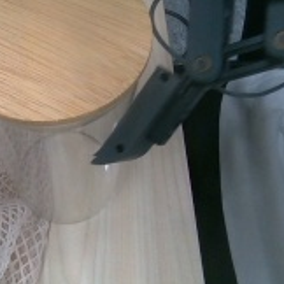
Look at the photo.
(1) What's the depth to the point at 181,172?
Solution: It's about 24.6 cm away.
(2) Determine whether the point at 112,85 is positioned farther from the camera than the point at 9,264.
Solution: Nope
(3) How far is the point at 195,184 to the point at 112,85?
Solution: It's about 20.6 cm.
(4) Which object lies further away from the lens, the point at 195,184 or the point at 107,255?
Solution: Farther: the point at 195,184
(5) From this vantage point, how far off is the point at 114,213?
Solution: The point at 114,213 sits about 23.0 cm away.
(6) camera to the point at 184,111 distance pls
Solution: It's roughly 13.8 cm from the lens.
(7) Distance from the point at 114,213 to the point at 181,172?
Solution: Around 4.9 cm, point to point.
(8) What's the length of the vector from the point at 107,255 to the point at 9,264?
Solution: Close to 5.6 cm.
